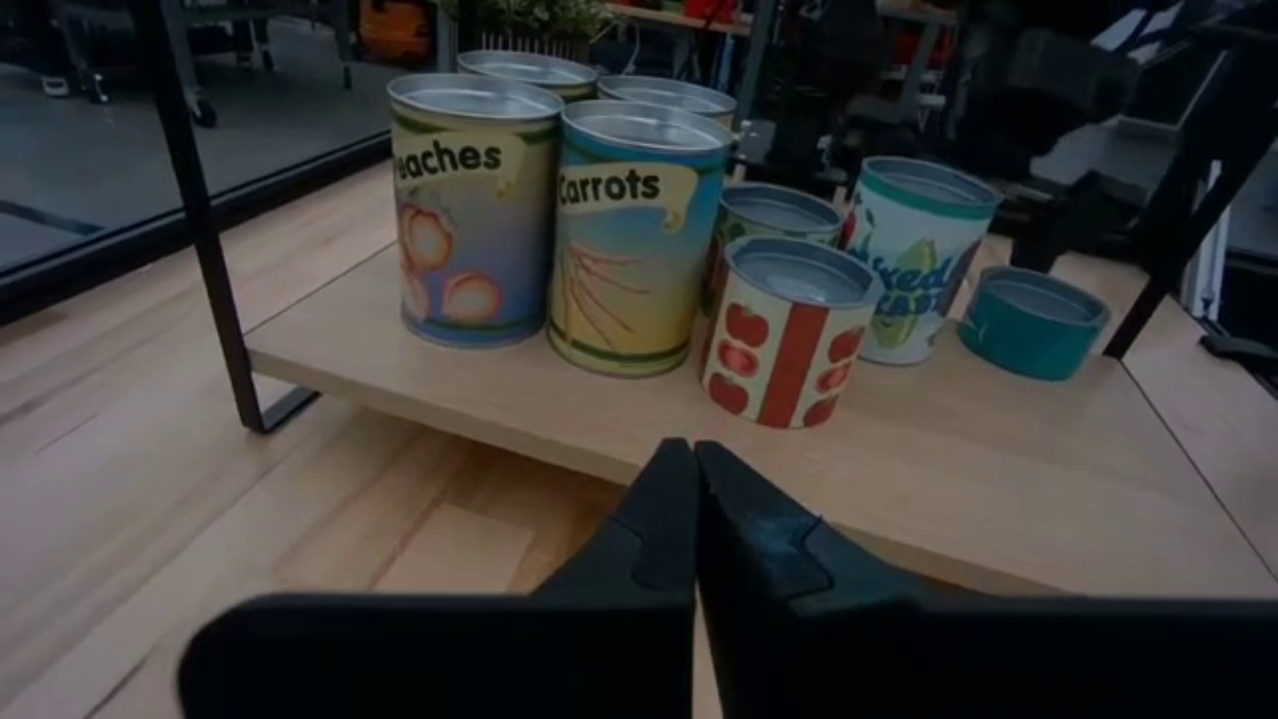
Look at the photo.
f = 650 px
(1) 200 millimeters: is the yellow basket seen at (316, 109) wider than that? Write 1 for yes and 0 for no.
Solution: This image doesn't seem to have a yellow basket in it.
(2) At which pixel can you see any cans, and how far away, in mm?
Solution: (622, 240), 246 millimeters
